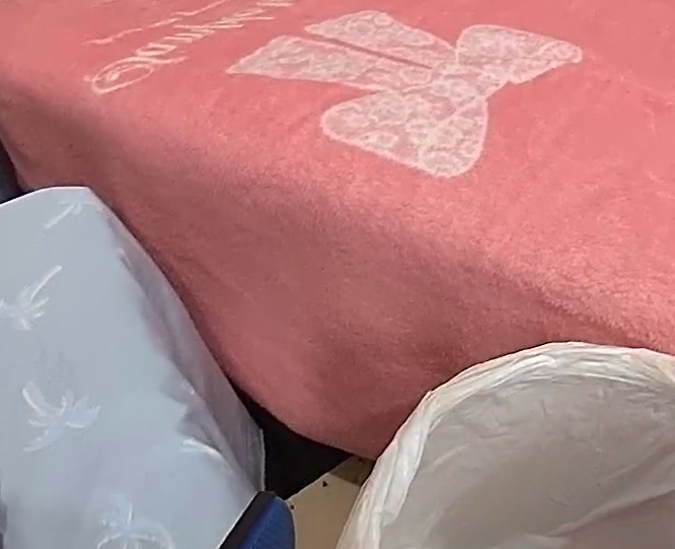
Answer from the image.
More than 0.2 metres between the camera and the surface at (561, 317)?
Yes

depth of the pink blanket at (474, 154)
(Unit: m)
0.377 metres.

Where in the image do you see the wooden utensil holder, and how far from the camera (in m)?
There isn't a wooden utensil holder in this view.

